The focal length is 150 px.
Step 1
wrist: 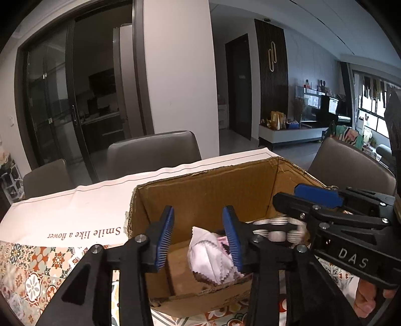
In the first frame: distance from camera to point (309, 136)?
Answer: ~231.0cm
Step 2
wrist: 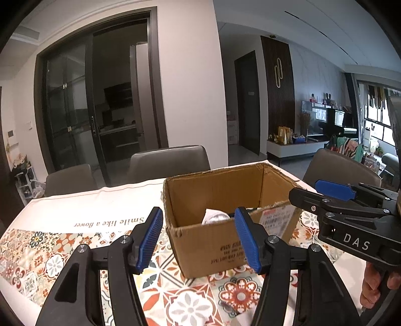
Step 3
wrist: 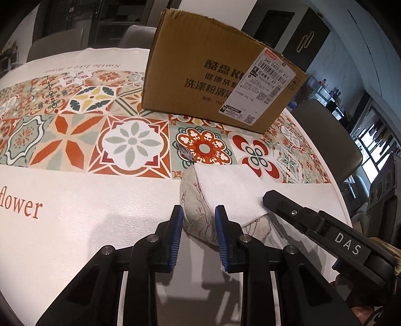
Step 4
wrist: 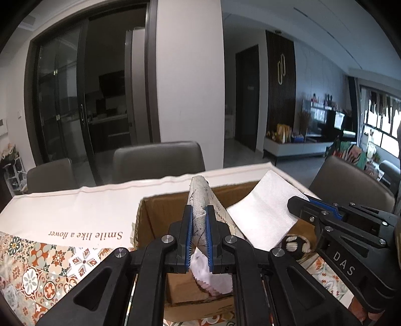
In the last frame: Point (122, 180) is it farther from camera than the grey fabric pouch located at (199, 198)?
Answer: yes
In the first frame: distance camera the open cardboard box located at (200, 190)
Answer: ~21.7cm
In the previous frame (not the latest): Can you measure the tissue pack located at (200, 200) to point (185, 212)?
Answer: ~1.7cm
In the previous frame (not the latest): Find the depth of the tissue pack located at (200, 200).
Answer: ~13.0cm
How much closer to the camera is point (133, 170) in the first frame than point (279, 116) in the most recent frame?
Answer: 171.2cm
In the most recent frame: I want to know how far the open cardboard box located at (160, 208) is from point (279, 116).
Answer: ~269.2cm
